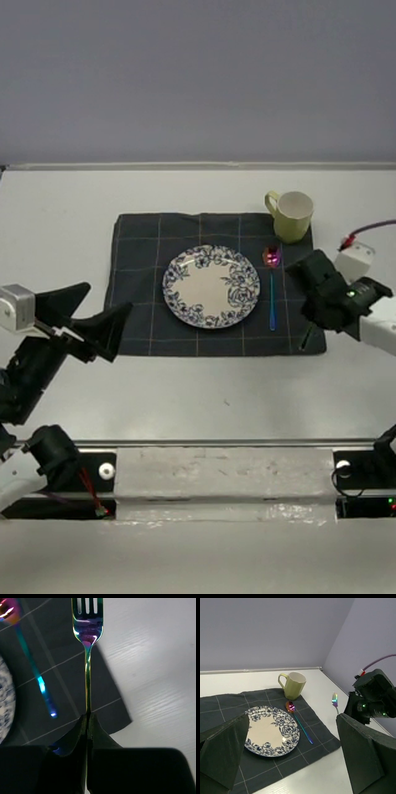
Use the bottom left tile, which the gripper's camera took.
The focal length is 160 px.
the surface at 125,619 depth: 233 mm
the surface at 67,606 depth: 232 mm
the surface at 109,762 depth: 32 mm
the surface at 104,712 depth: 249 mm
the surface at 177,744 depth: 249 mm
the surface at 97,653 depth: 239 mm
